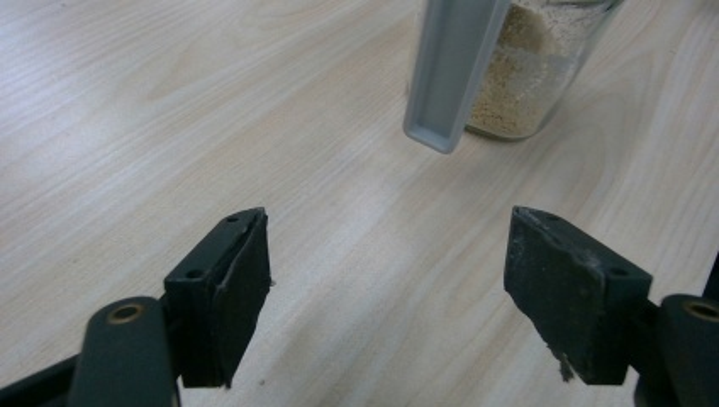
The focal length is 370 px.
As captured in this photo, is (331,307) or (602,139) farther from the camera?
(602,139)

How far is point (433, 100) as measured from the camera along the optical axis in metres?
0.127

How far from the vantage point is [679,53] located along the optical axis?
0.208 metres

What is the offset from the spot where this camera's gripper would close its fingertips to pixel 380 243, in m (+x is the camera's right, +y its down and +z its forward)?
(-0.002, 0.008, 0.029)

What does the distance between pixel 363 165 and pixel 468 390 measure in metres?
0.095

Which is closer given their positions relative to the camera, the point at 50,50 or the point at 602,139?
the point at 602,139

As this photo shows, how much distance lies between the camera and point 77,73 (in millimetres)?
189

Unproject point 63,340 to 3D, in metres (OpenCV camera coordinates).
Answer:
(-0.098, 0.045, 0.120)

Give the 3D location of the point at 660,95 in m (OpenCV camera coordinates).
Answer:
(0.156, -0.056, 0.189)

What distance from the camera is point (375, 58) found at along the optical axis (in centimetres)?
20.1

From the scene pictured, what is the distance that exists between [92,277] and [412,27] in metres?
0.202

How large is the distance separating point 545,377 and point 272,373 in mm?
87

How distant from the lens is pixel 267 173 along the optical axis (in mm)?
159

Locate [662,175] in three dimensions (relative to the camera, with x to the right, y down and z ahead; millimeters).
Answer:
(134, -13, 161)

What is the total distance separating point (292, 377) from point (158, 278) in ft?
0.199

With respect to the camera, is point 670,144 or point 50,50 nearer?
point 670,144

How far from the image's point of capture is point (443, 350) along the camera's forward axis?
121 mm

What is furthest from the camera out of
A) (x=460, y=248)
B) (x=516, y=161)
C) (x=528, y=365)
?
(x=516, y=161)

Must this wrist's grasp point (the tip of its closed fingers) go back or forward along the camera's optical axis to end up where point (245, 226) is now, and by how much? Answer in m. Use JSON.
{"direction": "back", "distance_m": 0.029}

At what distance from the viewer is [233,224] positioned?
3.37 inches

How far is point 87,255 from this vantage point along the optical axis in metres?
0.136

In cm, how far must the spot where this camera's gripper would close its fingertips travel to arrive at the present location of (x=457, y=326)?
4.3

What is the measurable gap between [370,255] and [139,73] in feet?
0.512

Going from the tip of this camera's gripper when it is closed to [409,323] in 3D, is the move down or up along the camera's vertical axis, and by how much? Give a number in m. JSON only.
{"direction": "down", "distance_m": 0.033}

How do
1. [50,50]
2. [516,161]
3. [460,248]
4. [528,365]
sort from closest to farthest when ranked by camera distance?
1. [528,365]
2. [460,248]
3. [516,161]
4. [50,50]

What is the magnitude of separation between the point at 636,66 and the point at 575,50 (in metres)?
0.106

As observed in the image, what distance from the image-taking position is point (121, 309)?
0.064m
